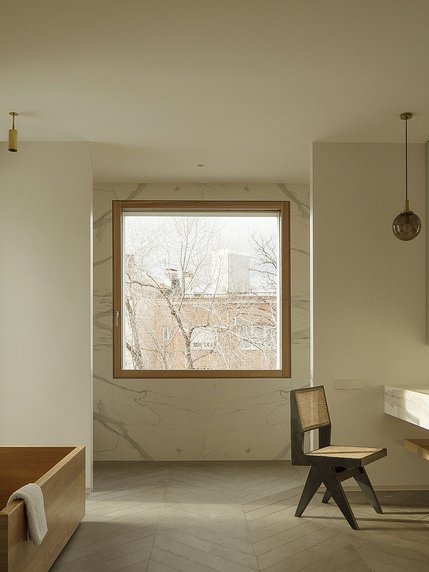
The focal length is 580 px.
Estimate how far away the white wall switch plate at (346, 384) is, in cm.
438.7
